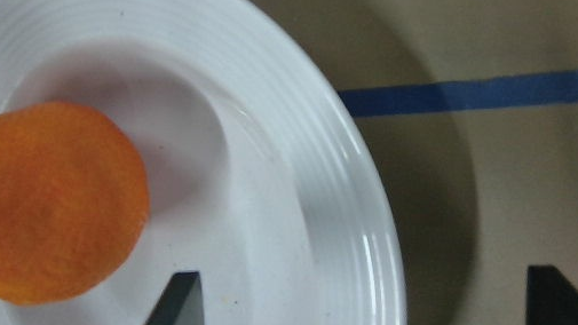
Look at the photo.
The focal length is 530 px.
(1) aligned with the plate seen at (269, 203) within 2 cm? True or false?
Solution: false
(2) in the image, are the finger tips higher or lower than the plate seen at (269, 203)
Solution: In the image, the finger tips appear lower than the plate seen at (269, 203).
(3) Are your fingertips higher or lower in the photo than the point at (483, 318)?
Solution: The fingertips are higher in the photo.
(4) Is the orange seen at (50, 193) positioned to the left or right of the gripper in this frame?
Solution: That's left.
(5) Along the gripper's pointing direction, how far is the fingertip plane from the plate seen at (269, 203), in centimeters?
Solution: About 3.9 cm, forward only.
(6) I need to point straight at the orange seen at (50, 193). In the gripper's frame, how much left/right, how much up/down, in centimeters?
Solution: It's 10.0 cm to the left and 2.2 cm up in the gripper's frame.
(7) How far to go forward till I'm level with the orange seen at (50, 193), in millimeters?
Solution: About 14 mm.
